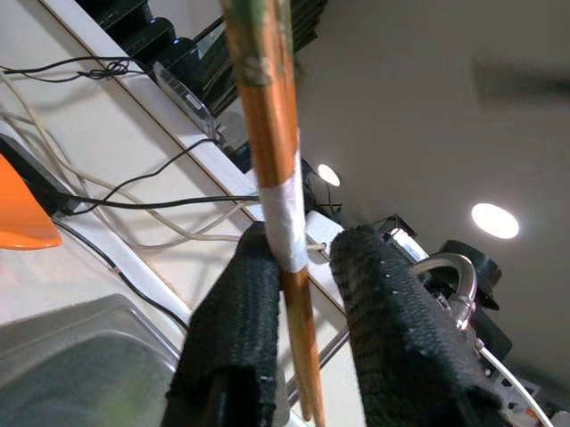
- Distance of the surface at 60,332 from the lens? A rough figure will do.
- ~29 cm
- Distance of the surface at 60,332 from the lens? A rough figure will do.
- ~29 cm
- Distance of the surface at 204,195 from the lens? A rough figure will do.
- ~57 cm
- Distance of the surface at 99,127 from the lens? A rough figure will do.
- ~56 cm
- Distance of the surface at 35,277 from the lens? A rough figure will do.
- ~33 cm
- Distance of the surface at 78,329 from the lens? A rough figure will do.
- ~32 cm
